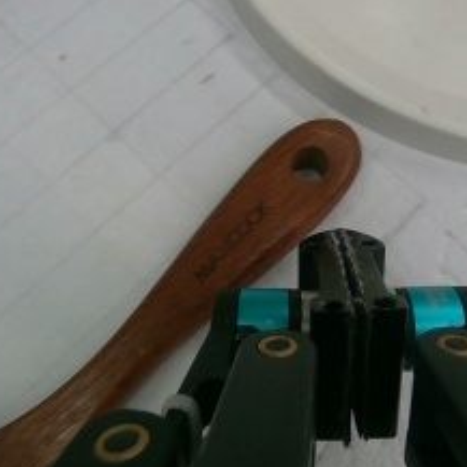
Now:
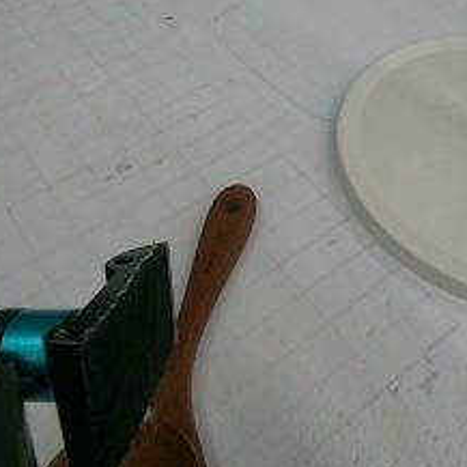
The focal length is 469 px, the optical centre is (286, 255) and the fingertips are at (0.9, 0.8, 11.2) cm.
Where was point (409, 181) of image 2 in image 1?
out of view
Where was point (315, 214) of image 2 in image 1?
[175, 31]
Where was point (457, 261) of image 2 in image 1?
[423, 90]
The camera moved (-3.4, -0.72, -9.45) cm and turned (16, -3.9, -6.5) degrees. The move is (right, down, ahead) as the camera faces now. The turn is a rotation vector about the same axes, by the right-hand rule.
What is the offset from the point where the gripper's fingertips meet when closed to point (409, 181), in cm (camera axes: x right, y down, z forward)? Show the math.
In image 1: out of view, so can't triangulate
Depth by eye ≈ 24.8 cm
Right of the camera = (x − centre x) × depth ÷ focal length = (409 − 286) × 24.8 ÷ 469 = 6.5 cm
Down from the camera = (y − centre y) × depth ÷ focal length = (181 − 255) × 24.8 ÷ 469 = -3.9 cm
From the fingertips = (right, down, depth) − fingertips = (6.5, -3.9, 24.8) − (0.9, 0.8, 11.2) = (5.6, -4.7, 13.6) cm
Would the fingertips close on that exact spot? no
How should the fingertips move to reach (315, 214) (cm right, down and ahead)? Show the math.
In image 1: (175, 31)
Lens distortion: small
Corrected for the turn = (175, 31) rotated by (-16, 3.9, 6.5) degrees = (233, 170)
Parallax in x = 233 − 315 = -82 px
Pixels from centre = 233 − 286 = -53 px
Depth = (focal length × move right − pixels from centre × move ahead) ÷ parallax = (469 × (-3.4) − (-53) × (-9.45)) ÷ (-82) = (-1594.6 − 500.85) ÷ (-82) = -2095.45 ÷ (-82) = 25.6 cm
Right of the camera = (x − centre x) × depth ÷ focal length = (315 − 286) × 25.6 ÷ 469 = 1.6 cm
Down from the camera = (y − centre y) × depth ÷ focal length = (214 − 255) × 25.6 ÷ 469 = -2.2 cm
From the fingertips = (right, down, depth) − fingertips = (1.6, -2.2, 25.6) − (0.9, 0.8, 11.2) = (0.7, -3.0, 14.4) cm
Would the fingertips close on that exact spot? no
